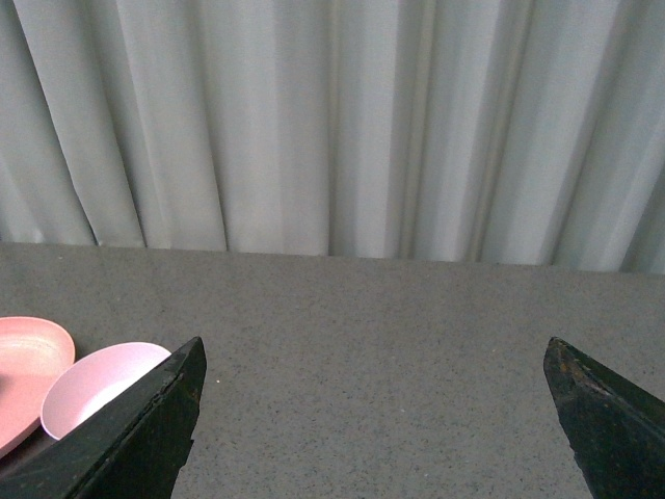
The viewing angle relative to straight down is 60 degrees.
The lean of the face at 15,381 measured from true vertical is 88 degrees.
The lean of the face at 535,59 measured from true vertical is 5 degrees.
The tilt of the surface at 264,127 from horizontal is 85 degrees.
